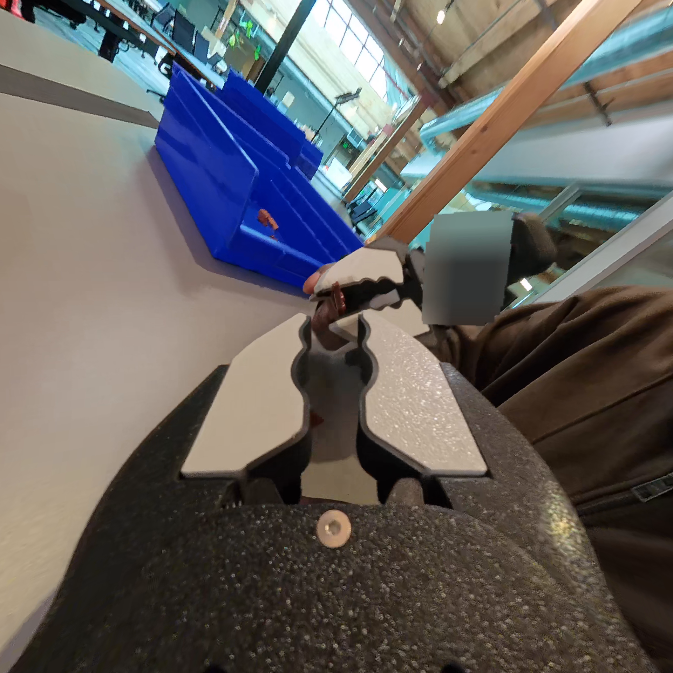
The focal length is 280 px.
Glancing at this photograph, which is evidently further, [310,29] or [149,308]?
[310,29]

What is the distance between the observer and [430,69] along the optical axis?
14.378 feet

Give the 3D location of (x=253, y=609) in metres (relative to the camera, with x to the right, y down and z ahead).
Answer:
(-0.012, 0.040, 0.041)

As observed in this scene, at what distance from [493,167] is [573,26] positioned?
287.1 centimetres

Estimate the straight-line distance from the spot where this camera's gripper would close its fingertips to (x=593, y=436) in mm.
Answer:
286

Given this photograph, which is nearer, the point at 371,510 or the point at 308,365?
the point at 371,510

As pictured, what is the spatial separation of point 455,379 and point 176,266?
0.828 feet

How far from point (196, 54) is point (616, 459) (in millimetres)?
5359

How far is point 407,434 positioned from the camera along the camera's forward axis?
0.071m

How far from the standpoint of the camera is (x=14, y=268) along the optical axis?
152mm

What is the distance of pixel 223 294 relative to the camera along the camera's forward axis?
271 millimetres

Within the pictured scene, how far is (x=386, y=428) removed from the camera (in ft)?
0.238

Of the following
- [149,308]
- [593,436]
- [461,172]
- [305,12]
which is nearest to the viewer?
[149,308]

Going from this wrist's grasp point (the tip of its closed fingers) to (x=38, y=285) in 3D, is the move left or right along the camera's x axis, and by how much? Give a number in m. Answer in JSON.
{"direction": "left", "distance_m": 0.163}

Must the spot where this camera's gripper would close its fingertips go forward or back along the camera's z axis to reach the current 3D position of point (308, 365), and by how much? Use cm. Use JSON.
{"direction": "forward", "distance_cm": 14.3}

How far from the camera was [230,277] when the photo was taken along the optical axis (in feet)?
0.987

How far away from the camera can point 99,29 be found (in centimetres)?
346.6

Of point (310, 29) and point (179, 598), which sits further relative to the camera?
point (310, 29)

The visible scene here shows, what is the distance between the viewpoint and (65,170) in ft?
0.777

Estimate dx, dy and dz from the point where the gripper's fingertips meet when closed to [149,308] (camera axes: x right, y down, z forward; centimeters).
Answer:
(-13.0, -1.0, 5.3)

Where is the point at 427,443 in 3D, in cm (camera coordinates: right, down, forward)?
(2.2, 2.6, 6.9)

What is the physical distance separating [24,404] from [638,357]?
0.452m

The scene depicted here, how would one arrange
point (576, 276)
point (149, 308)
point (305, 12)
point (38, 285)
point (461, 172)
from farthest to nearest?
1. point (576, 276)
2. point (461, 172)
3. point (305, 12)
4. point (149, 308)
5. point (38, 285)

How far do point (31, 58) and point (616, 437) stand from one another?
29.22 inches

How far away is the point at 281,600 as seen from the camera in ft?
0.136

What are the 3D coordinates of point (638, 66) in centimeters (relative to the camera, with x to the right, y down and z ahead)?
(253.3, -226.8, 237.1)

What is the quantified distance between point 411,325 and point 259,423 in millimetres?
141
